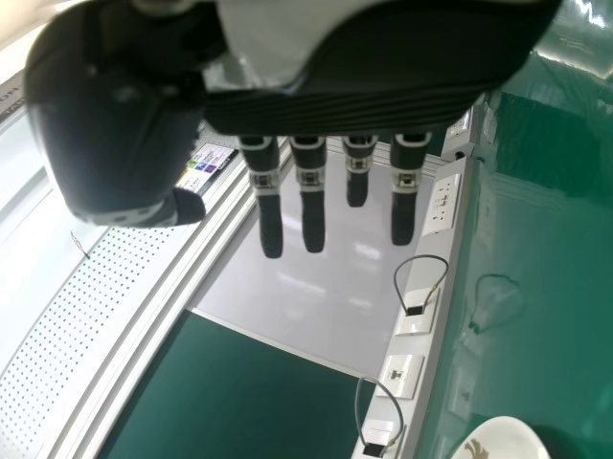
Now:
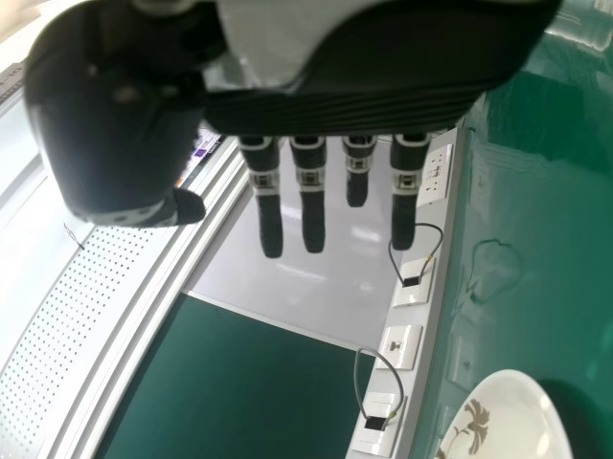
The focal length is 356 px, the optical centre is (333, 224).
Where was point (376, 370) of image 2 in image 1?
[376, 397]
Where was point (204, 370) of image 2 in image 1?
[205, 388]
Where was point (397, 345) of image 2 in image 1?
[398, 374]
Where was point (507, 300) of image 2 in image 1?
[510, 343]
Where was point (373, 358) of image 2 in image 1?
[373, 385]
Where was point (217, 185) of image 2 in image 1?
[227, 202]
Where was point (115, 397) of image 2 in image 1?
[115, 409]
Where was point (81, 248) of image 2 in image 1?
[87, 257]
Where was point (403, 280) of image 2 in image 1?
[407, 309]
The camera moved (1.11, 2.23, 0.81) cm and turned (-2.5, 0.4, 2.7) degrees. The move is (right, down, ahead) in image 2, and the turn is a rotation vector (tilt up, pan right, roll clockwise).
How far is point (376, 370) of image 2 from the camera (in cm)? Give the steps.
Same point in image 1: (376, 397)
Lens distortion: too large to triangulate
Depth by eye ~ 66.9 cm
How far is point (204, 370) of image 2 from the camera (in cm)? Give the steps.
Same point in image 1: (205, 388)
Lens distortion: too large to triangulate
Depth by eye ~ 70.0 cm
